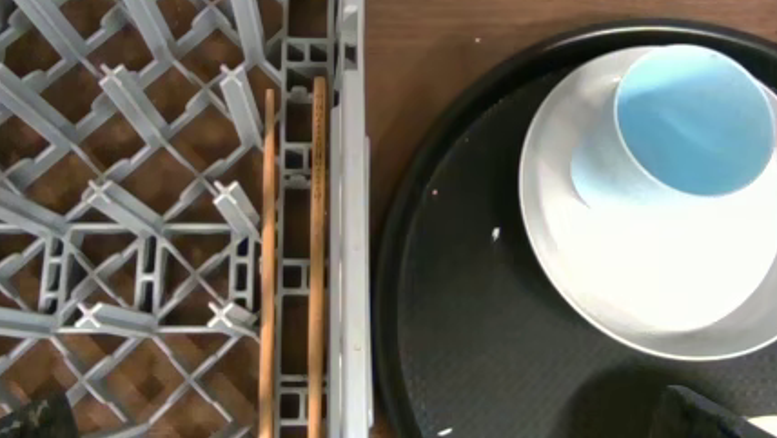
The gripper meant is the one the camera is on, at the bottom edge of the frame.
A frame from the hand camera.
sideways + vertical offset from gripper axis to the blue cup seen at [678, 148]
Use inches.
Right: 6.1 inches, down: 1.1 inches

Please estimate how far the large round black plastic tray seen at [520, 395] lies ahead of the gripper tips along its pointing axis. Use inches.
7.0 inches

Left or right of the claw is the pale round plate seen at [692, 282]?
Right

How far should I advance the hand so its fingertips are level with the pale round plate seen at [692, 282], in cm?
22.1 centimeters

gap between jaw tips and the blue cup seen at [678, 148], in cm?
26.2 centimeters

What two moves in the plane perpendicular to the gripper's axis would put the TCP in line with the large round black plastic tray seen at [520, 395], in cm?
Right: 8.3 centimeters, down: 16.1 centimeters

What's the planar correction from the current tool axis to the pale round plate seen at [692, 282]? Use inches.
Right: 7.5 inches, down: 4.6 inches

